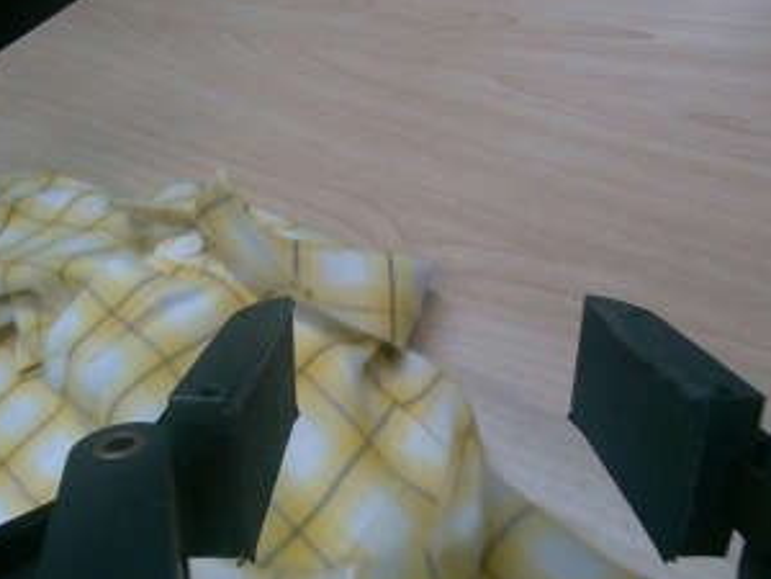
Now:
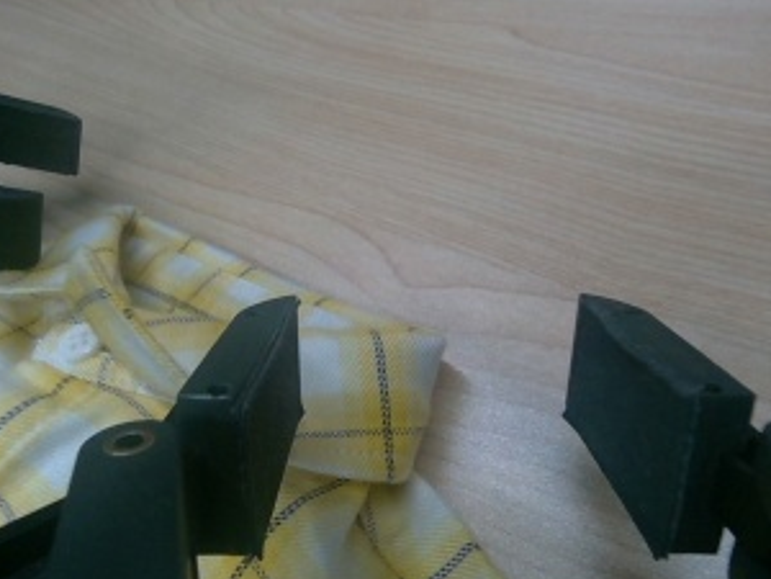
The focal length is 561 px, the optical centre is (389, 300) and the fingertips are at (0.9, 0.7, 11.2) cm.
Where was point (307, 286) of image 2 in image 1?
[334, 238]
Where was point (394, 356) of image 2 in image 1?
[400, 270]
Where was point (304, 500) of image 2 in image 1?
[337, 343]
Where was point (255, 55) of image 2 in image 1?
[301, 81]
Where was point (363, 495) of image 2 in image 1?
[374, 348]
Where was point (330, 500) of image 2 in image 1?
[354, 345]
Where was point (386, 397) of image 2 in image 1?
[394, 290]
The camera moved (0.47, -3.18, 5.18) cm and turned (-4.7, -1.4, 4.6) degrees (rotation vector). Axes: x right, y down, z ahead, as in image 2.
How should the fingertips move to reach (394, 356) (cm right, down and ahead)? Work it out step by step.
Match in image 1: (400, 270)
Lens distortion: small
Corrected for the turn = (400, 270) rotated by (4.7, 1.4, -4.6) degrees = (410, 222)
Parallax in y = 222 - 356 = -134 px
Pixels from centre = 222 - 300 = -78 px
Depth = (focal length * move down - pixels from centre * move ahead) / parallax = (561 * (-3.18) - (-78) * 5.18) / (-134) = (-1783.98 - (-404.04)) / (-134) = -1379.94 / (-134) = 10.3 cm
Right of the camera = (x - centre x) * depth / focal length = (394 - 389) * 10.3 / 561 = 0.1 cm
Down from the camera = (y - centre y) * depth / focal length = (356 - 300) * 10.3 / 561 = 1.0 cm
Offset = (right, down, depth) - fingertips = (0.1, 1.0, 10.3) - (0.9, 0.7, 11.2) = (-0.8, 0.3, -0.9) cm
Would closing now pinch that exact spot? yes
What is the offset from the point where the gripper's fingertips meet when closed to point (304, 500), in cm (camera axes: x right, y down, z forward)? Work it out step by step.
Match in image 1: (337, 343)
Lens distortion: small
Corrected for the turn = (337, 343) rotated by (4.7, 1.4, -4.6) degrees = (353, 300)
Parallax in y = 300 - 500 = -200 px
Pixels from centre = 300 - 300 = 0 px
Depth = (focal length * move down - pixels from centre * move ahead) / parallax = (561 * (-3.18) - 0 * 5.18) / (-200) = (-1783.98 - 0) / (-200) = -1783.98 / (-200) = 8.9 cm
Right of the camera = (x - centre x) * depth / focal length = (304 - 389) * 8.9 / 561 = -1.3 cm
Down from the camera = (y - centre y) * depth / focal length = (500 - 300) * 8.9 / 561 = 3.2 cm
Offset = (right, down, depth) - fingertips = (-1.3, 3.2, 8.9) - (0.9, 0.7, 11.2) = (-2.2, 2.5, -2.3) cm
Would closing now pinch that exact spot? maybe
